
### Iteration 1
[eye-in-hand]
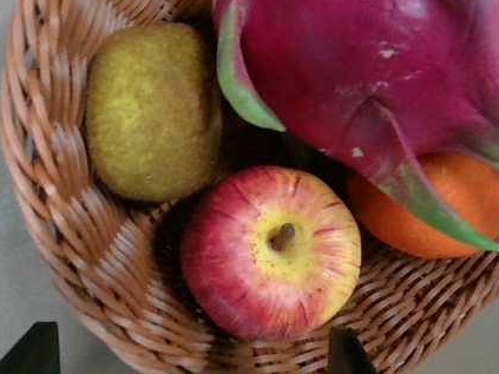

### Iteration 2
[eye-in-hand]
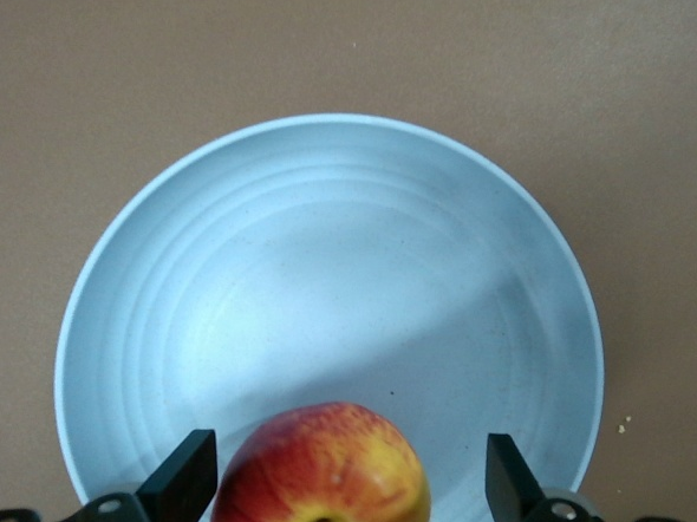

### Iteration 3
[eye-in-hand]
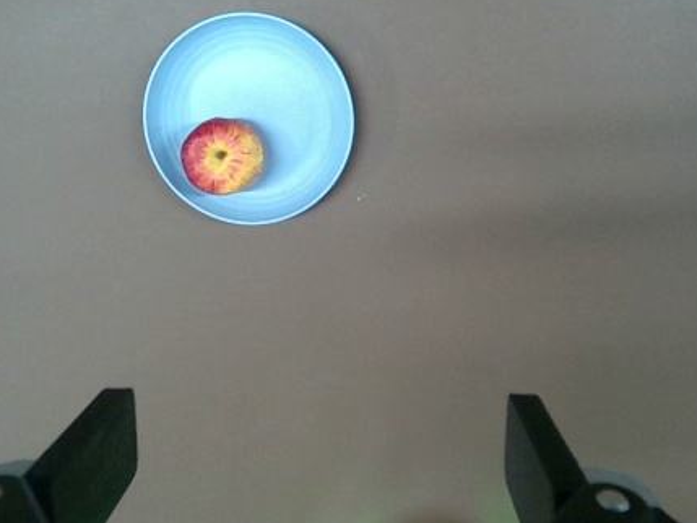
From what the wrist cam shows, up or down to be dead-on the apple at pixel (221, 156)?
Up.

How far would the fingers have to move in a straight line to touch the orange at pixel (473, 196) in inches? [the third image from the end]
5.1 in.

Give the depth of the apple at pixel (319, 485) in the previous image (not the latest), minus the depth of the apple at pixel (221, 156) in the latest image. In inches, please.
-16.9 in.

